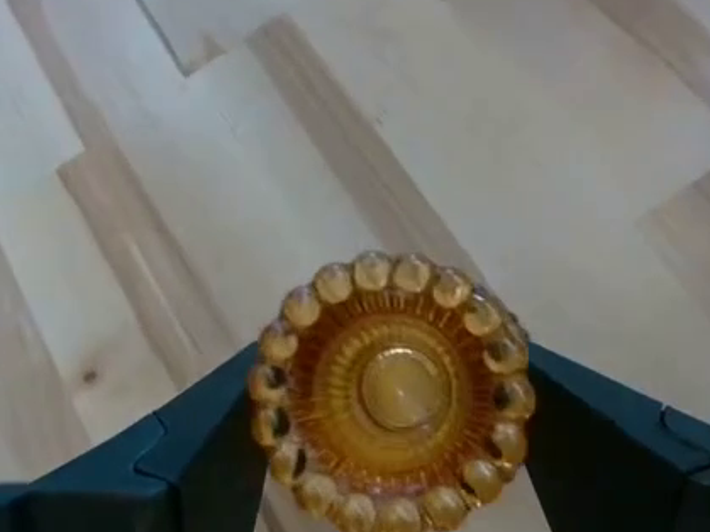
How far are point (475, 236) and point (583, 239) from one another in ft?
0.10

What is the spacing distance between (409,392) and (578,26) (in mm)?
139

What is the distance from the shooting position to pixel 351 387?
0.09m

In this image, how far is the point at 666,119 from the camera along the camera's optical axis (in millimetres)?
162

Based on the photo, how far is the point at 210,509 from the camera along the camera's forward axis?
0.224 feet

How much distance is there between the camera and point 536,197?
0.16 metres

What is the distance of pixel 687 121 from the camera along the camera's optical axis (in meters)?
0.16

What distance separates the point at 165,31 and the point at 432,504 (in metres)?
0.18

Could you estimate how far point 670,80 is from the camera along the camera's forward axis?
0.538ft

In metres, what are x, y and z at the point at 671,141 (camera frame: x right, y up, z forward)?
(0.092, 0.036, 0.160)

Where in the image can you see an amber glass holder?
(392, 395)

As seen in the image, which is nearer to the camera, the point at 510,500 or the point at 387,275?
the point at 387,275

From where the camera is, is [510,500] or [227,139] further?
[227,139]

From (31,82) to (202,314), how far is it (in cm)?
11.4

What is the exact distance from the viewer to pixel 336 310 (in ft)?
0.30

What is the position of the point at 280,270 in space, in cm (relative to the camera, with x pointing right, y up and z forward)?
(-2.3, -0.1, 17.1)

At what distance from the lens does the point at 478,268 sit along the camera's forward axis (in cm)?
16.1

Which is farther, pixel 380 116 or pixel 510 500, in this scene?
pixel 380 116
